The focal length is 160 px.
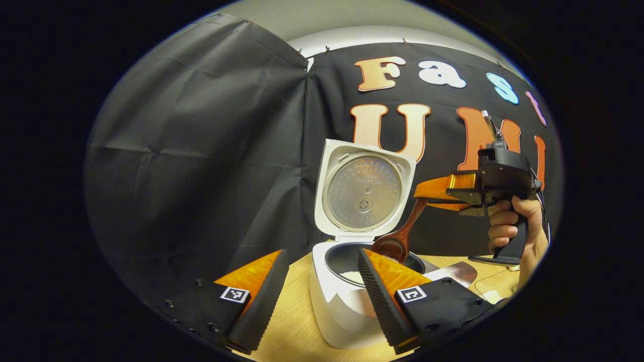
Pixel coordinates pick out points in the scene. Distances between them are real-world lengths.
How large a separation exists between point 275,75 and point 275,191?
26.74 inches

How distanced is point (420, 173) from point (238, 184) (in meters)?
0.670

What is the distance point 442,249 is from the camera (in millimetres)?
466

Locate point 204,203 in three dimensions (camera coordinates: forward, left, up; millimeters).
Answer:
(444, 395, -79)

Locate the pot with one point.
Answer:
(352, 275)

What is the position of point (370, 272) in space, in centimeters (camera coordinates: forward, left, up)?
(10.1, -3.8, -7.6)

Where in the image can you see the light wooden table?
(297, 327)

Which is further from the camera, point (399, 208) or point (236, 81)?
point (236, 81)

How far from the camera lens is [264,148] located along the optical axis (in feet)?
2.067

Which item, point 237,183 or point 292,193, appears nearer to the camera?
point 237,183

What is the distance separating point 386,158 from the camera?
0.341 meters

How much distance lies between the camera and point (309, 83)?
32.21 inches

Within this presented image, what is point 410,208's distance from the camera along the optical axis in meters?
0.526

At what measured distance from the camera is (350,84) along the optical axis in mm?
670

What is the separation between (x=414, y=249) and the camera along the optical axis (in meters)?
0.523

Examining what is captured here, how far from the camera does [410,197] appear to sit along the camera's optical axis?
1.714 ft

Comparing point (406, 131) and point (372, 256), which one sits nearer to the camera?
point (372, 256)

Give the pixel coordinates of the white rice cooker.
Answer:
(342, 306)

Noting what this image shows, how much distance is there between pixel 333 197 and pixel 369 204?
0.315 feet

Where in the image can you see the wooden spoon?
(403,236)

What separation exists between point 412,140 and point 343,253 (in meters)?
0.493
